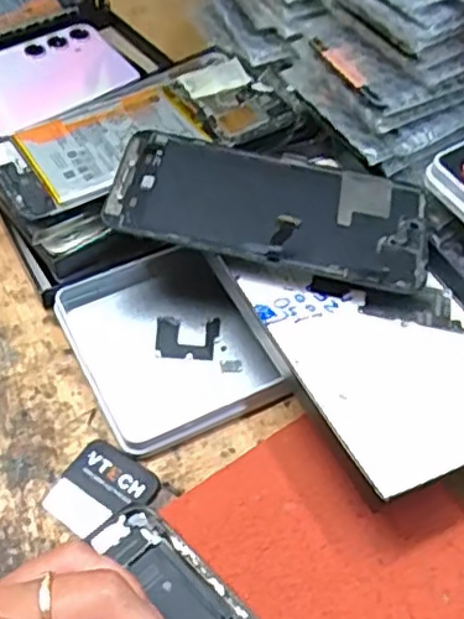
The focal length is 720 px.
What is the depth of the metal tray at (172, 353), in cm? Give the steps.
Opposite edges: (131, 262), (210, 430)
Real size ~ 9.4 cm
Size in pixels = sqrt((210 - 131)**2 + (430 - 262)**2) = 186 px
Depth = focal length * real size / size in pixels = 720 * 9.4 / 186 = 36.4 cm
